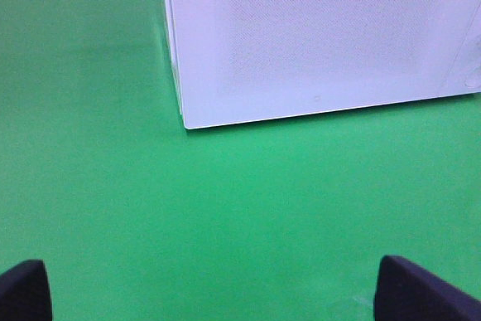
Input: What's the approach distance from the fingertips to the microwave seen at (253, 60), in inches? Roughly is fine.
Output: roughly 15 inches
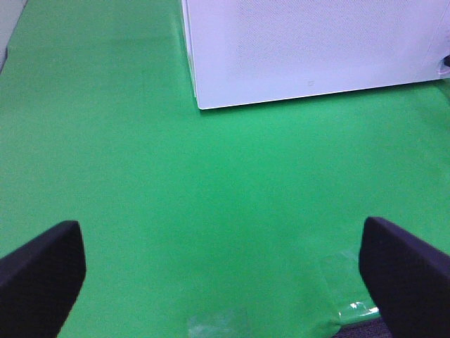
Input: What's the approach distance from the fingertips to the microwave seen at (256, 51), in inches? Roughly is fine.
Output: roughly 15 inches
